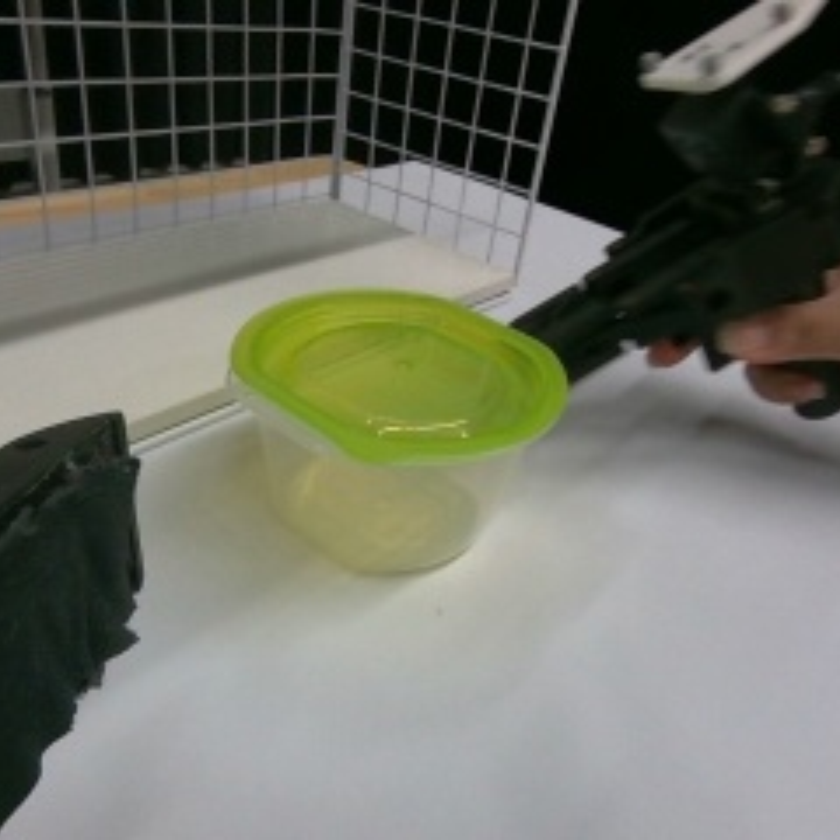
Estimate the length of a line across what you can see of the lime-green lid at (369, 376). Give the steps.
Physical size: about 10.5 cm
Edges: (236, 376), (565, 376)
Size in the image = 565 - 236 = 329 px
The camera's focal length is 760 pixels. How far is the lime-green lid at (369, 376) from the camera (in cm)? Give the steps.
Distance from the camera = focal length * physical size / size in the image = 760 * 10.5 / 329 = 24.3 cm
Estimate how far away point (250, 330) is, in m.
0.242
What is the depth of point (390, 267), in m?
0.440
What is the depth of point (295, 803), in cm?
18.1
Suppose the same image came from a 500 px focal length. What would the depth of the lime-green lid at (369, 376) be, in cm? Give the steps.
Distance from the camera = focal length * physical size / size in the image = 500 * 10.5 / 329 = 16.0 cm
